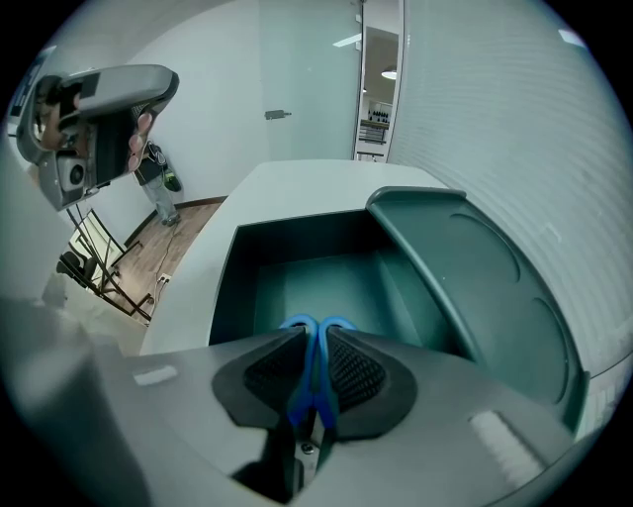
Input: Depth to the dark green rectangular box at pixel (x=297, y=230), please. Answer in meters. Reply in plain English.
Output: The dark green rectangular box at pixel (x=297, y=230) is at a depth of 0.146m.
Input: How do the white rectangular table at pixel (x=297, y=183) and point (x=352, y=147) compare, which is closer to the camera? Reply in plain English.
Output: From the camera's viewpoint, the closer of the white rectangular table at pixel (x=297, y=183) and point (x=352, y=147) is the white rectangular table at pixel (x=297, y=183).
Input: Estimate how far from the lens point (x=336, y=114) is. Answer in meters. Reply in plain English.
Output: Measured from the camera, point (x=336, y=114) is 1.235m away.
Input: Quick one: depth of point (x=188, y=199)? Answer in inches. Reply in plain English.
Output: Point (x=188, y=199) appears at a camera distance of 70.5in.
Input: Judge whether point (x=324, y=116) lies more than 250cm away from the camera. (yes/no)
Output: no
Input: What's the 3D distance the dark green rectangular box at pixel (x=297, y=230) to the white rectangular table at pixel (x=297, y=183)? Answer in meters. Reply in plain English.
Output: From the dark green rectangular box at pixel (x=297, y=230) to the white rectangular table at pixel (x=297, y=183) it is 0.245m.
